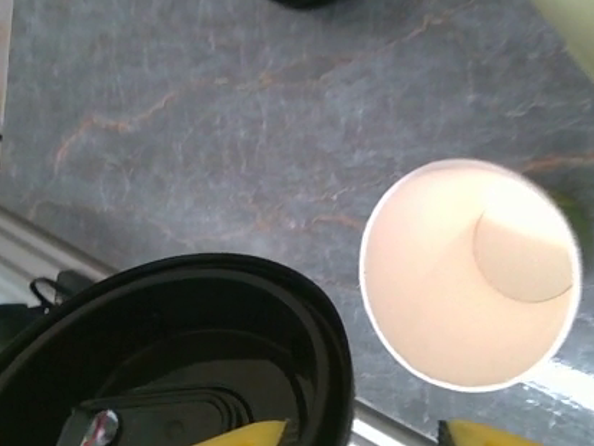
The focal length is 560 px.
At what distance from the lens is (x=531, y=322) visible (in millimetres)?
268

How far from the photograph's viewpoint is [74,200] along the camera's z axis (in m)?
0.55

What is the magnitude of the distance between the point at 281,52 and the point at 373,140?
95mm

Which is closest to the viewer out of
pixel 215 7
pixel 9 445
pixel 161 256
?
pixel 9 445

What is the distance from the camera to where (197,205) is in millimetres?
447

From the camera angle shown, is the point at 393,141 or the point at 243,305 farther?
the point at 393,141

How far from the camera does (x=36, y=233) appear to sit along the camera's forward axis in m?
0.59

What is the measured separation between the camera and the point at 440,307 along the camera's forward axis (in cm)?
25.7

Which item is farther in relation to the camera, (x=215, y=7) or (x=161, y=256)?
(x=161, y=256)

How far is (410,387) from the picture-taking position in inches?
13.58

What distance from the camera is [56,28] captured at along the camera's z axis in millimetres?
542

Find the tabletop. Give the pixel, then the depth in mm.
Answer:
[144, 110], 477 mm

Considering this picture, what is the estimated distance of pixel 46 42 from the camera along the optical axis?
0.55m

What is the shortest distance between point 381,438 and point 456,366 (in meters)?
0.16

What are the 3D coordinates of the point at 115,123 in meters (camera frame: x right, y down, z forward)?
(-0.152, -0.085, 0.501)

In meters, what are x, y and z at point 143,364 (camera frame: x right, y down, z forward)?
(-0.042, 0.039, 0.158)

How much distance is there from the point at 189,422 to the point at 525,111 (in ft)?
0.78

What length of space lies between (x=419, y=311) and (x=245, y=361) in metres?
0.12
